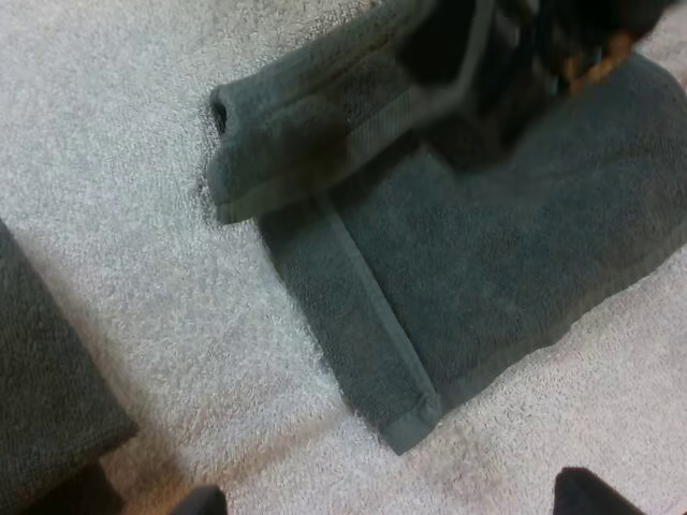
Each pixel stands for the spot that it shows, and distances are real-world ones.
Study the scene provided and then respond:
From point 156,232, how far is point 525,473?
0.215 meters

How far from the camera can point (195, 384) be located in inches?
12.00

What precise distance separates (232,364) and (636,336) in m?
0.209

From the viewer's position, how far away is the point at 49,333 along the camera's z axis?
0.233 metres

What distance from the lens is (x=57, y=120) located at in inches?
12.25

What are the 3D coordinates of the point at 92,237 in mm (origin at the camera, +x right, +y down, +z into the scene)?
(-123, -14, 307)

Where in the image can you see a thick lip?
(289, 141)

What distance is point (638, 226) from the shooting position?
35.6 centimetres

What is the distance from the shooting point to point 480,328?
1.090ft

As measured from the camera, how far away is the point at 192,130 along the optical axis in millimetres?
322

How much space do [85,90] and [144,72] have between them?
0.029 metres

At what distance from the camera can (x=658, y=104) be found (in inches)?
14.49

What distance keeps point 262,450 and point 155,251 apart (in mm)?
106

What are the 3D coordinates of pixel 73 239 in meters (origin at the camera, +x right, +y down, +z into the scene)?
(-0.131, -0.013, 0.305)

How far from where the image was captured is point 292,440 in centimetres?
30.9
